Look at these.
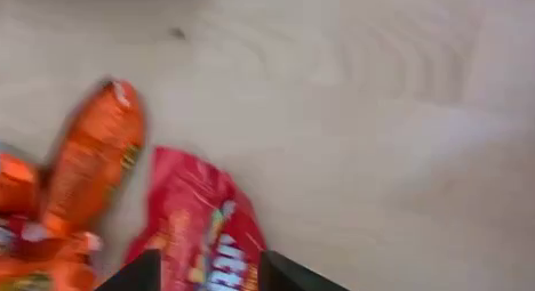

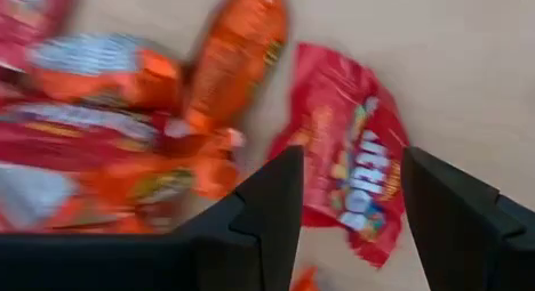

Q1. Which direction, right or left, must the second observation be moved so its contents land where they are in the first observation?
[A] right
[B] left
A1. [B] left

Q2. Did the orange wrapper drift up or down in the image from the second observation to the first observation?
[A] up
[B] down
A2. [B] down

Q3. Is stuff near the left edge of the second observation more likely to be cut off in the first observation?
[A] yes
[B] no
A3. [A] yes

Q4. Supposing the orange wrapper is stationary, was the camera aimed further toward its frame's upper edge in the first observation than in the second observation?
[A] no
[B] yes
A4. [B] yes

